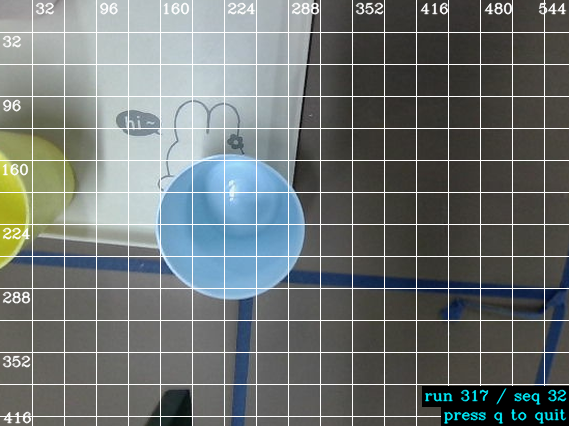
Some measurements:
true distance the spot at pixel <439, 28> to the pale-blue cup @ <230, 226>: 187 mm
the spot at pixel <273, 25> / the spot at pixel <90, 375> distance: 280 mm
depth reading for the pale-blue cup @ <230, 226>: 328 mm
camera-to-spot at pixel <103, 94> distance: 311 mm
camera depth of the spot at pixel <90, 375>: 360 mm
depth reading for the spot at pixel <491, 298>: 353 mm
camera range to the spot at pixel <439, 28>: 306 mm
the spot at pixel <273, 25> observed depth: 302 mm
